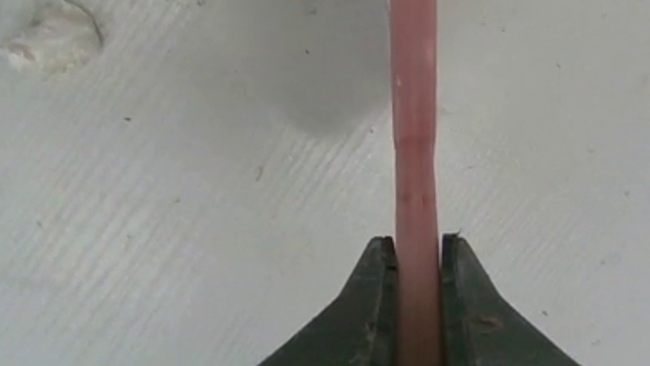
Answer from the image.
Quick one: depth of the white scrap (inches)? Round it. Reply in plain English. Looks like 10 inches.
narrower than 2 inches, the white scrap? Write 1 for yes and 0 for no. 1
